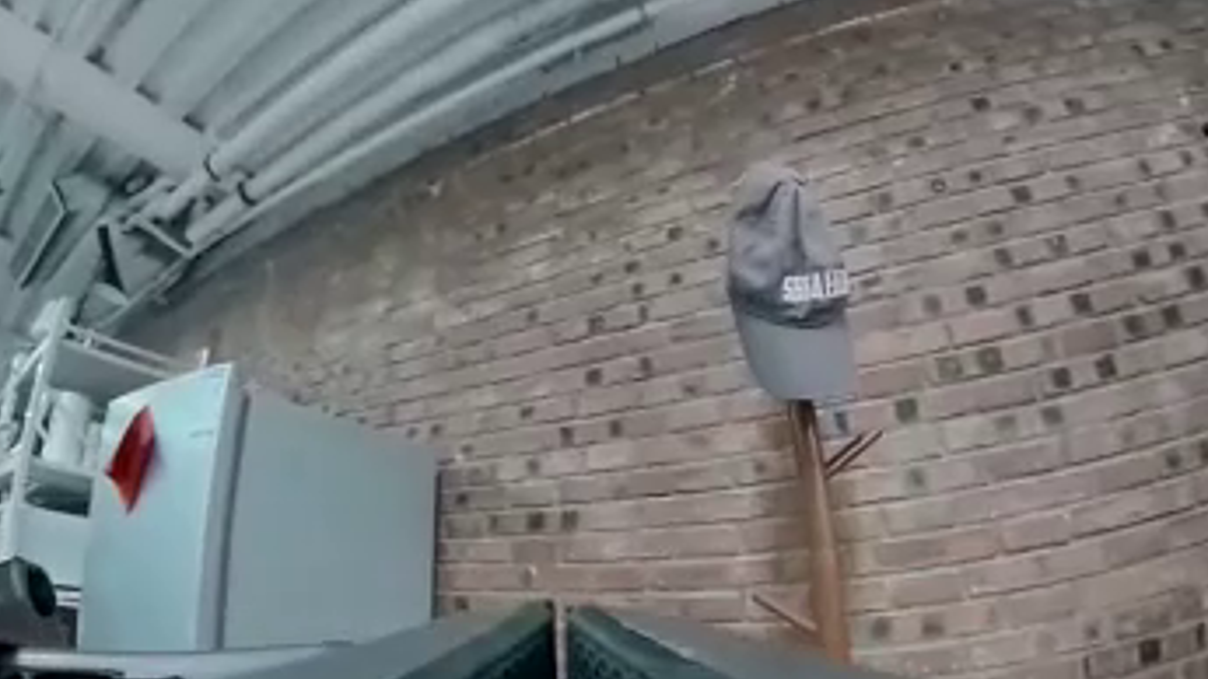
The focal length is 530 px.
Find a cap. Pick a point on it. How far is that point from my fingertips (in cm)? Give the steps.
Where the fingertips would meet: pixel (516, 582), depth ~ 10.7 cm
Cap: pixel (782, 257), depth ~ 52.0 cm
Forward = object depth - fingertip depth = 52.0 - 10.7 = 41.3 cm
Right of the fingertips ~ 25.0 cm
Down from the fingertips ~ -13.4 cm
Distance = sqrt(forward**2 + right**2 + down**2) = sqrt(41.3**2 + 25.0**2 + (-13.4)**2) = 50.1 cm
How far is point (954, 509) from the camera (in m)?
0.707
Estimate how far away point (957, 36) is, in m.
0.952
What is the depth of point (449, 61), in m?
1.374
